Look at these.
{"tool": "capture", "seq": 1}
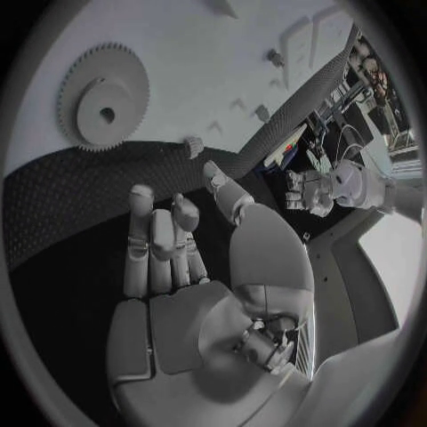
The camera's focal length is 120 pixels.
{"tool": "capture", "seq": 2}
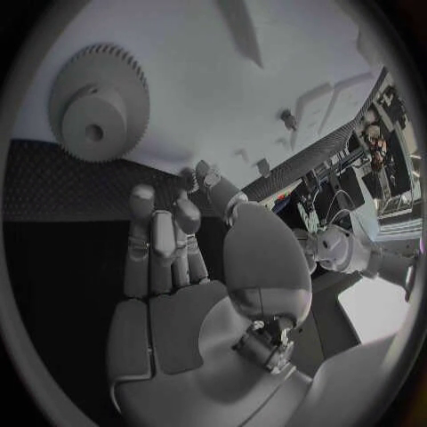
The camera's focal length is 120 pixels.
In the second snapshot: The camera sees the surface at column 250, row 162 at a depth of 18.2 centimeters.
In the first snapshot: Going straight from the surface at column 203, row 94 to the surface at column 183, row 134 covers 4.6 centimeters.
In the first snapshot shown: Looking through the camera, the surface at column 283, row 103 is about 19.2 centimeters away.
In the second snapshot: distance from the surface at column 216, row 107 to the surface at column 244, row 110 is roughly 2.8 centimeters
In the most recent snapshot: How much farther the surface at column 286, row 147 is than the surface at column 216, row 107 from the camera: 7.5 centimeters.
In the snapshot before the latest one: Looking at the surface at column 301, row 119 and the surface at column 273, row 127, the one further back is the surface at column 301, row 119.
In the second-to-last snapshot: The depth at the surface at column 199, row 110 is 11.1 centimeters.
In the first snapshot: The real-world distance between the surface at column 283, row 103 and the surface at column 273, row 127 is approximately 10.6 centimeters.
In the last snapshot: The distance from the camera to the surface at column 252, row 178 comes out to 25.4 centimeters.
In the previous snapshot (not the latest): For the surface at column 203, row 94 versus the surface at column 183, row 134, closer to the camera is the surface at column 203, row 94.
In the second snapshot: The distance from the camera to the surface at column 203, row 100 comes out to 7.0 centimeters.
